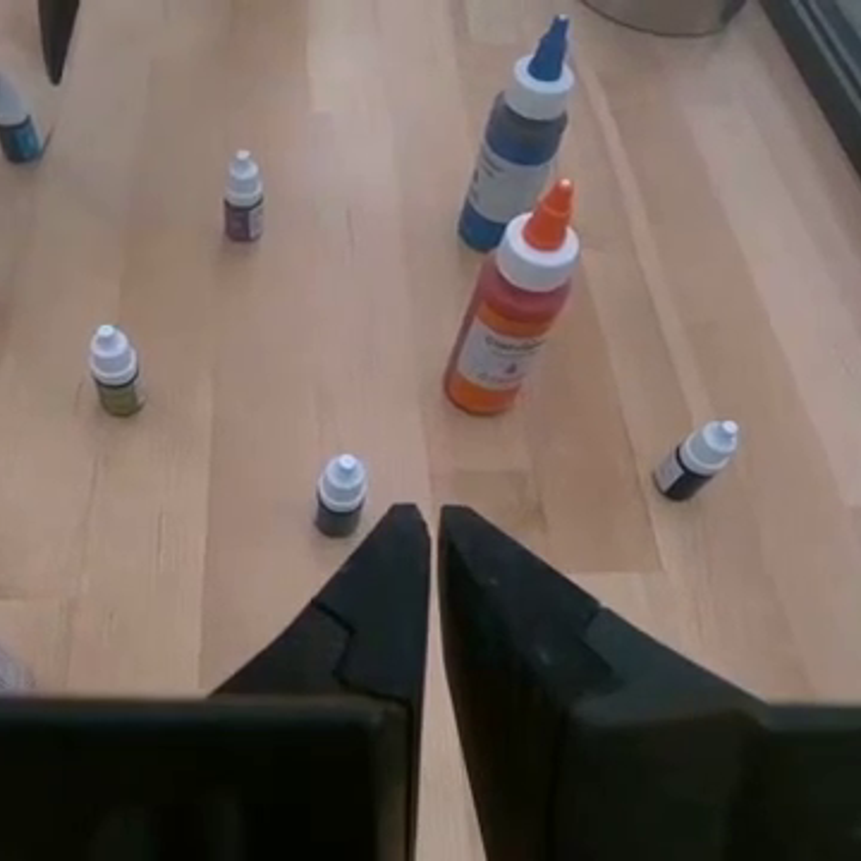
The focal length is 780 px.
Are my finger tips less than 40 cm off from the small white-capped bottle located at column 113, row 355?

yes

Is the tiny dark food coloring bottle located at column 697, row 458 on the left or right of the gripper as seen in the photo?

right

Along the gripper's pointing direction, would the tiny dark food coloring bottle located at column 697, row 458 lie beyond a 15 cm advance?

yes

